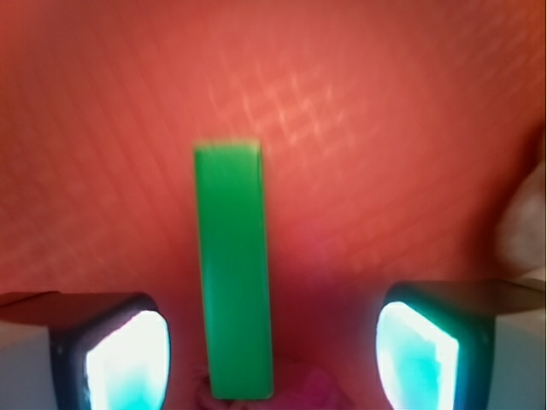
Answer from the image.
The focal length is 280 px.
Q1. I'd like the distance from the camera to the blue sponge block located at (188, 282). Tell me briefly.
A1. The camera can't see the blue sponge block from here.

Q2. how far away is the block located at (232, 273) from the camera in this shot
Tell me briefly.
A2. 78 millimetres, roughly.

